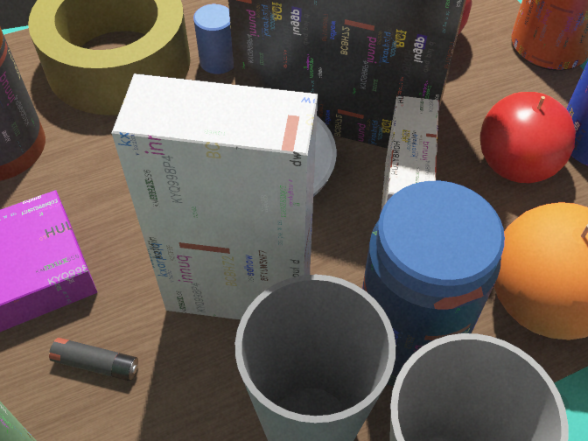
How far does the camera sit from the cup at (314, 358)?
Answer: Roughly 0.40 metres.
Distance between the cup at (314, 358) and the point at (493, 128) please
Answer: Roughly 0.21 metres.
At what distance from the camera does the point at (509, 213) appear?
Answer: Roughly 0.50 metres.
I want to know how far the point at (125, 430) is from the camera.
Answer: Roughly 0.42 metres.
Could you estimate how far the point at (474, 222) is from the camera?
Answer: Roughly 0.34 metres.
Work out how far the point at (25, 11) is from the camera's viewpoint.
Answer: Roughly 0.96 metres.
